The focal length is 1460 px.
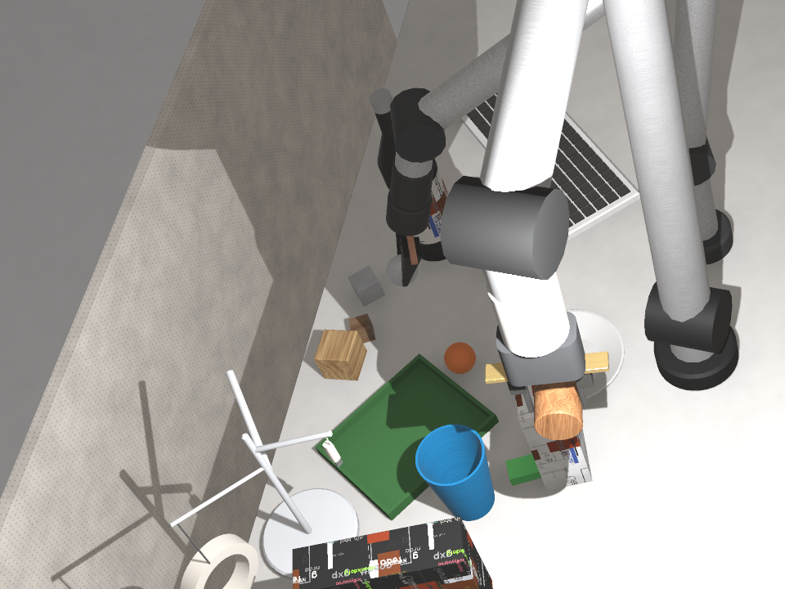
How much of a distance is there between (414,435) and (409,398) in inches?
2.38

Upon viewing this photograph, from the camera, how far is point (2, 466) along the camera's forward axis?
305.9cm

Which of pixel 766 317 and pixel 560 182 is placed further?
pixel 560 182

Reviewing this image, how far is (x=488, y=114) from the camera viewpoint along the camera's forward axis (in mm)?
2240

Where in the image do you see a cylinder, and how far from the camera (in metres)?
(558, 411), 1.428 metres

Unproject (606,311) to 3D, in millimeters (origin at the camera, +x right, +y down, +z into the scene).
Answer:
(289, 23, 1971)

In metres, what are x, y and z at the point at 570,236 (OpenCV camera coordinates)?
(0.251, -0.082, 2.058)

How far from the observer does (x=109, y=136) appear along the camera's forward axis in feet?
11.864

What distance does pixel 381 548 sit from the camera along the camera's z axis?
1657 millimetres

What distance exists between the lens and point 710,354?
1835 mm

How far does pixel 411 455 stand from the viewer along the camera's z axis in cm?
191.5

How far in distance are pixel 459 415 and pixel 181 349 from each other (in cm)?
57.3

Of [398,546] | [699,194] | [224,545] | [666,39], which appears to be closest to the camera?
[666,39]

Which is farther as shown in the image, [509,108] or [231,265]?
[231,265]

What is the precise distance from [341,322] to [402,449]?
0.250 metres

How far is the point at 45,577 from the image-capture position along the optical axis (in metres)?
1.960

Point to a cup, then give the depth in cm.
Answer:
(454, 464), 184.1 cm

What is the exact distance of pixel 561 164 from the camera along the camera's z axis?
2.134 meters

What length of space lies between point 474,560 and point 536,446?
161mm
